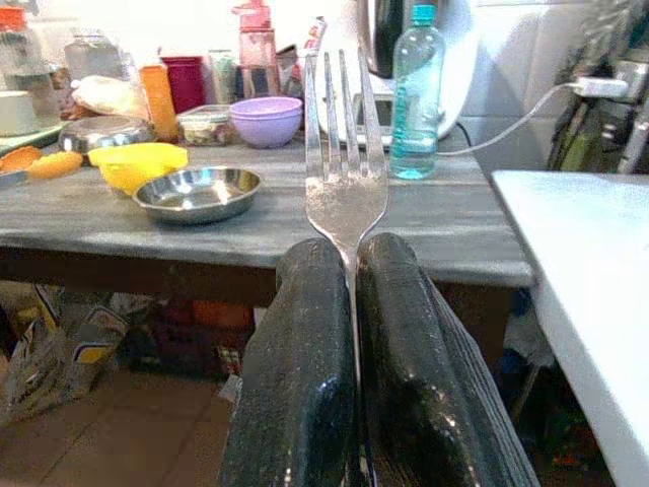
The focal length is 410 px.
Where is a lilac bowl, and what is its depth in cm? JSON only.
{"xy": [276, 131], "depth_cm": 77.8}
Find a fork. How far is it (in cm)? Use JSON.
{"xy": [346, 190], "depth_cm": 11.9}
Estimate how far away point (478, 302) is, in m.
0.39
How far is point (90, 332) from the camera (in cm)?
108.1
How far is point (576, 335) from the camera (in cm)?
29.1
